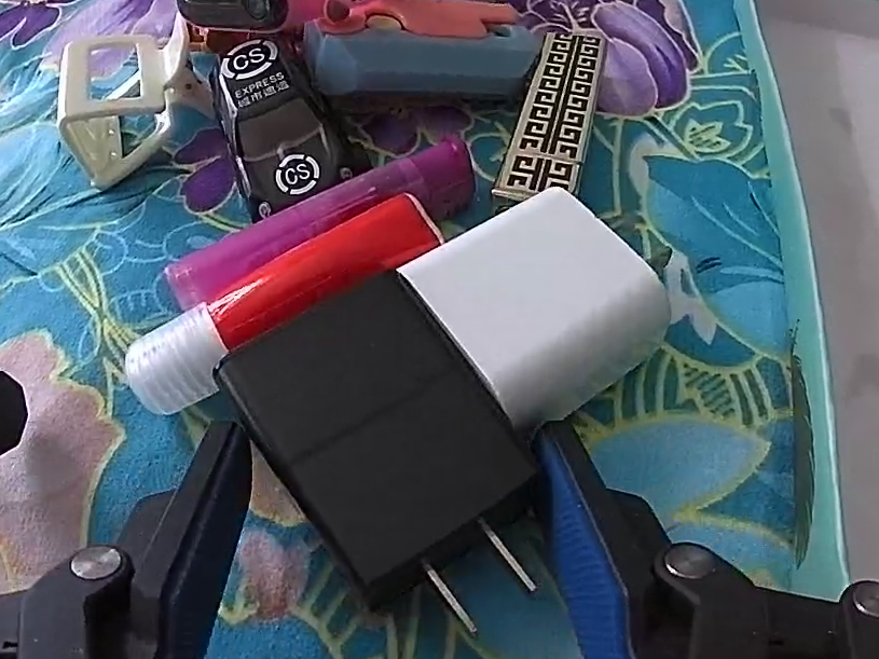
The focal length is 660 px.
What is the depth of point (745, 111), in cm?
18.6
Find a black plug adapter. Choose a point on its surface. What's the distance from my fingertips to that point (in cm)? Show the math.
Where the fingertips would meet: at (389, 449), depth ≈ 12.9 cm
Black plug adapter: at (366, 409), depth ≈ 11.4 cm
Ahead = object depth - fingertip depth = 11.4 - 12.9 = -1.5 cm
Right of the fingertips ≈ -0.4 cm
Down from the fingertips ≈ -1.2 cm
Straight-line distance = √(ahead² + right² + down²) = √((-1.5)² + (-0.4)² + (-1.2)²) = 2.0 cm
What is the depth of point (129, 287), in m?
0.169
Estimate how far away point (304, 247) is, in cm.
14.5
